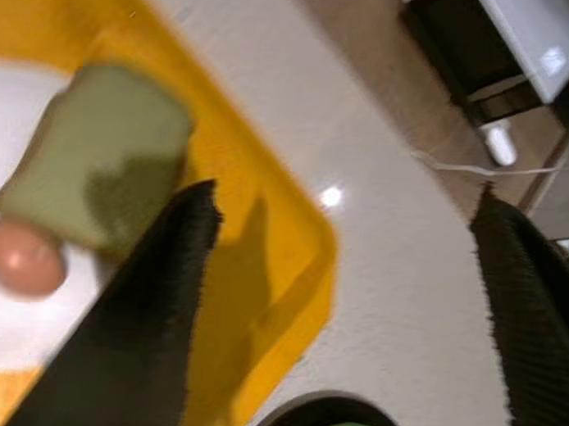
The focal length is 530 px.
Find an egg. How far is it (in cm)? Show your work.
Location: (17, 256)
Edge pixels: (4, 288), (34, 227)
Span in the image = √((34 − 4)² + (288 − 227)²) = 68 px
Real span ≈ 4.2 cm
Distance from the camera = focal length × real span / span in the image = 530 × 4.2 / 68 = 32.7 cm
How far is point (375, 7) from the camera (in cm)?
161.3
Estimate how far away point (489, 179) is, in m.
1.794
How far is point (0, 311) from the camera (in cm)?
34.4
